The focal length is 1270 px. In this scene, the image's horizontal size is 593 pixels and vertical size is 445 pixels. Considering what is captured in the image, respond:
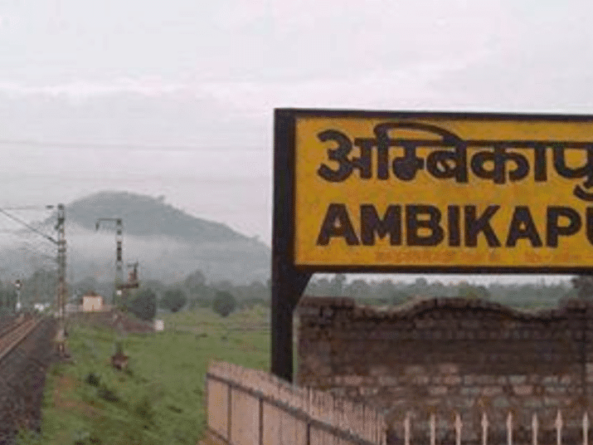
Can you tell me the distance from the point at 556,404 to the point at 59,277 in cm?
4299

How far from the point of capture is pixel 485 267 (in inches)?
746

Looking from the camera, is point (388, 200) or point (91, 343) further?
point (91, 343)

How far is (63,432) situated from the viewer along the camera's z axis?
90.2ft

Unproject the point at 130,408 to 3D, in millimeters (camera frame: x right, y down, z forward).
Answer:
(-4919, 5498, 37733)

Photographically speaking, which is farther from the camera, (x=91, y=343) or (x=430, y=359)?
(x=91, y=343)

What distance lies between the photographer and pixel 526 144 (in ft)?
63.1

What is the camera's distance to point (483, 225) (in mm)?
19054

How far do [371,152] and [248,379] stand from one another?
393 cm

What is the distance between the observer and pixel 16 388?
119ft

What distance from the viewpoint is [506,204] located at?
19127 millimetres

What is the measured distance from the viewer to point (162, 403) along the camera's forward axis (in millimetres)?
42446

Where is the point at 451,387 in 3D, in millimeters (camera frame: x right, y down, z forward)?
(2571, 2729, 21011)

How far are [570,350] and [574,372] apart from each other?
1.20 feet

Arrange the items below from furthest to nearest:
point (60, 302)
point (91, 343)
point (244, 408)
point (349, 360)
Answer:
point (91, 343), point (60, 302), point (349, 360), point (244, 408)

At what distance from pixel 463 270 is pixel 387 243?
123 centimetres

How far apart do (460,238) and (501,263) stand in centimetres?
71

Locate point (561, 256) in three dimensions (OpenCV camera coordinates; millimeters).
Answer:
(4002, 521, 19146)

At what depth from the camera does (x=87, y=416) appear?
1231 inches

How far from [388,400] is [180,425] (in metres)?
17.6

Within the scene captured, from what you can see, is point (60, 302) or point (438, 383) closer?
point (438, 383)

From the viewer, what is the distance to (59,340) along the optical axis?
187ft

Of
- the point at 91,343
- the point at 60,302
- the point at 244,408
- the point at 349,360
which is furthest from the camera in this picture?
the point at 91,343
